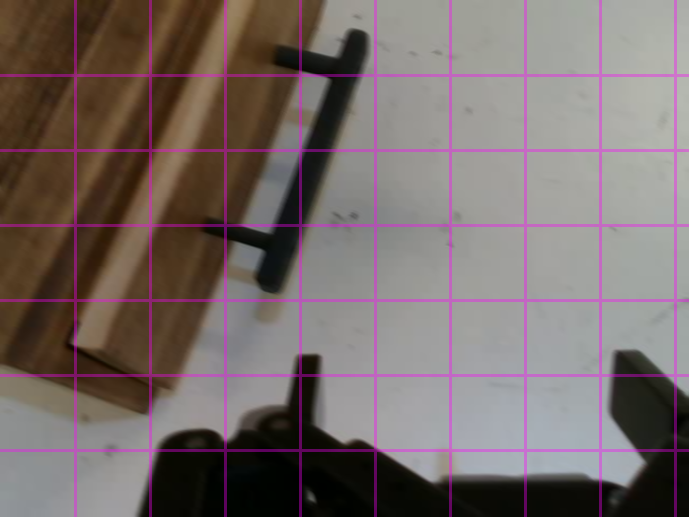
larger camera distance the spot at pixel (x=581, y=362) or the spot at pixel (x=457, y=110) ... The spot at pixel (x=457, y=110)
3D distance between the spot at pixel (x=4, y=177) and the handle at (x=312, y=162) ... 0.162 m
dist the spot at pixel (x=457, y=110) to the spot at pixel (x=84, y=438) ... 0.334 m
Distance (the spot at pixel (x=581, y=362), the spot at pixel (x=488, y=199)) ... 0.122 m
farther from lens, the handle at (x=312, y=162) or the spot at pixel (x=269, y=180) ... The spot at pixel (x=269, y=180)
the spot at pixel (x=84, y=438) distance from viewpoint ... 0.409 m
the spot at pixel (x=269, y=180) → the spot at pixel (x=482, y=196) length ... 0.150 m
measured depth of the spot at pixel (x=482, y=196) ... 0.446 m
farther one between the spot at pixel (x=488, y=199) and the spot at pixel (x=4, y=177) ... The spot at pixel (x=488, y=199)
